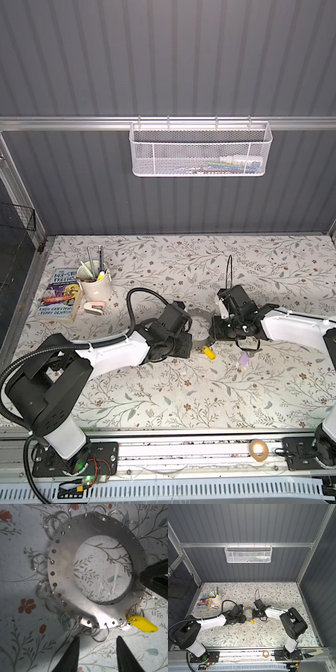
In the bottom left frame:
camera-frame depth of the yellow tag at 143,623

116mm, roughly.

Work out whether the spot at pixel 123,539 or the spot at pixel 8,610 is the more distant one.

The spot at pixel 123,539, it's more distant.

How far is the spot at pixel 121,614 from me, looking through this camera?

Maybe 125mm.

